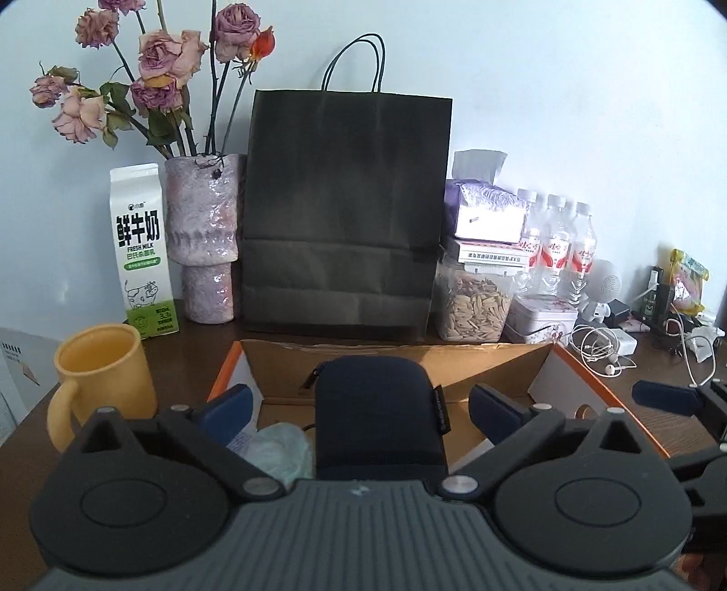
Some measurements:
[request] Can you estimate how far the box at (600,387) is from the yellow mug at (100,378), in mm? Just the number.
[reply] 433
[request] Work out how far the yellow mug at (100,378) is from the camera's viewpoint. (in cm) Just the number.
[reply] 21.1
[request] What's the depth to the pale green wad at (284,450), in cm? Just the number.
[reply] 16.5
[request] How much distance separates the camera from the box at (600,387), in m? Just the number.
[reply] 0.249
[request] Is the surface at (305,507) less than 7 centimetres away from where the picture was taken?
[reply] Yes.
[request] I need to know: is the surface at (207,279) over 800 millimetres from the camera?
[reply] No.
